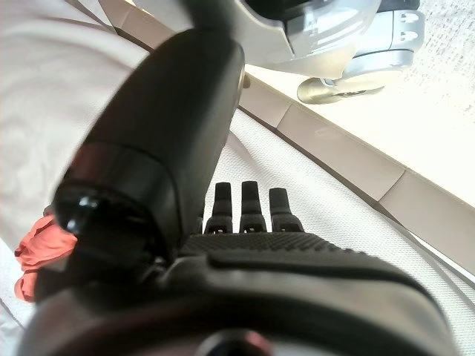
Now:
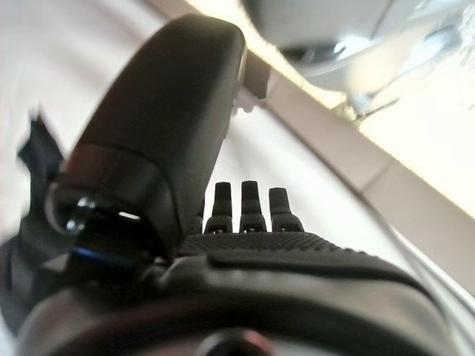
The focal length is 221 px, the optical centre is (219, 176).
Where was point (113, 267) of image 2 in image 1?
on the gripper
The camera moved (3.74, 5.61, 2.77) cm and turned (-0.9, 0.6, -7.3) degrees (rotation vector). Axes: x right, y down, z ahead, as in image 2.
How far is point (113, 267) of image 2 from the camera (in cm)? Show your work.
Match in image 1: it moves with the camera, so can't triangulate
Depth: about 5.1 cm
